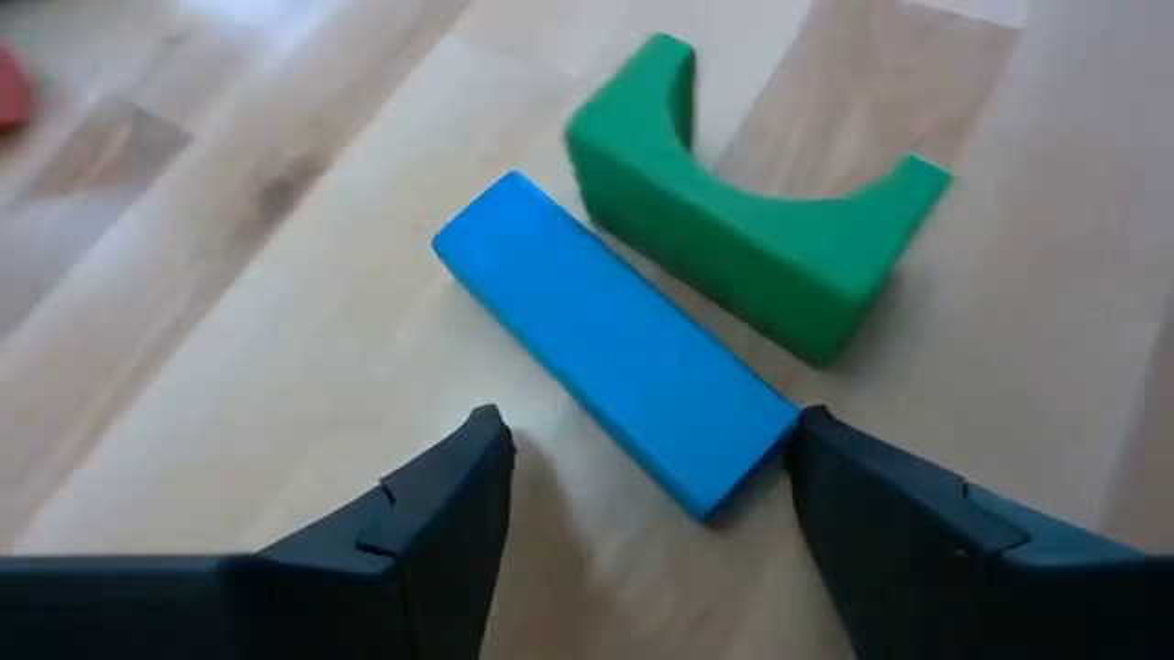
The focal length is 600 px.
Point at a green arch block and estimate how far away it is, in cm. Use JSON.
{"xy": [789, 259], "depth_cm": 8.7}
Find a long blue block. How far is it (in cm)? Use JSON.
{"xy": [674, 396], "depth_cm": 9.6}
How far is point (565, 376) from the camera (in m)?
0.100
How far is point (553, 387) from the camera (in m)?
0.115
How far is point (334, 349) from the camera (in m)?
0.126
